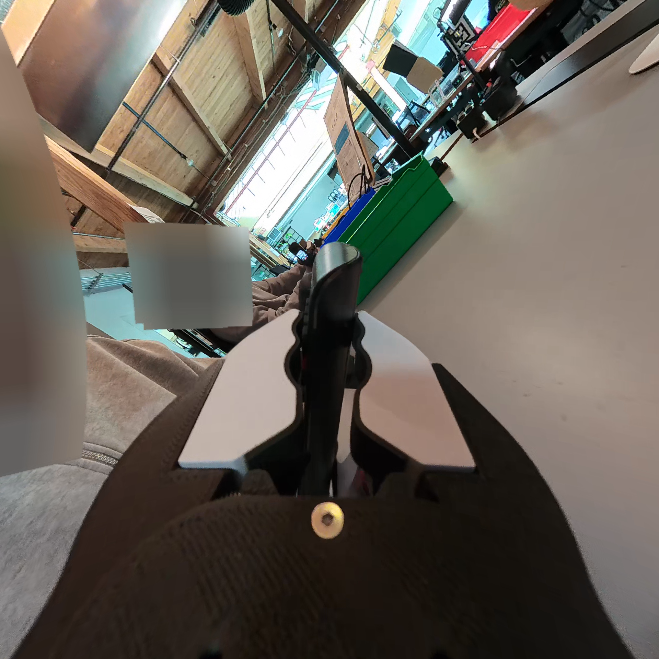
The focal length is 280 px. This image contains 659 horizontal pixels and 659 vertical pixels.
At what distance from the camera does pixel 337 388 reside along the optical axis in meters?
0.125

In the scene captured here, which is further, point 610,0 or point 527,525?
point 610,0

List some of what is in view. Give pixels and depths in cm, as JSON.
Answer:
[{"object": "pale table", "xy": [534, 285], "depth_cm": 21.9}]

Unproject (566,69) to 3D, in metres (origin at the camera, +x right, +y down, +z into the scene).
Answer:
(0.397, -0.436, 0.464)

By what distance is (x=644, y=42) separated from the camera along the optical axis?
31.8 centimetres

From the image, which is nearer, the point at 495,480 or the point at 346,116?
the point at 495,480

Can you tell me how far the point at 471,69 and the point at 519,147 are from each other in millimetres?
2066

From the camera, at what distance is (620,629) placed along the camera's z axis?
0.093m

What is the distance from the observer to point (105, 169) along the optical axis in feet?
10.896

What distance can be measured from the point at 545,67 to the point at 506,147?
0.986ft

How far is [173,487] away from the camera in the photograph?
59 millimetres

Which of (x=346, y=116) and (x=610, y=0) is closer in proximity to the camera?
(x=346, y=116)

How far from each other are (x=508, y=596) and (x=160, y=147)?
18.398 feet

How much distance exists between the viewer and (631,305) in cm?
15.3

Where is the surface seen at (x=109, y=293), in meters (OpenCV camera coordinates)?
(-3.560, -0.574, 4.470)

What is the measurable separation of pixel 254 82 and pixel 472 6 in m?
4.105

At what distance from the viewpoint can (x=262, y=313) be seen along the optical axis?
1.140 m

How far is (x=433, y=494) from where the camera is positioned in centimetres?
6.1
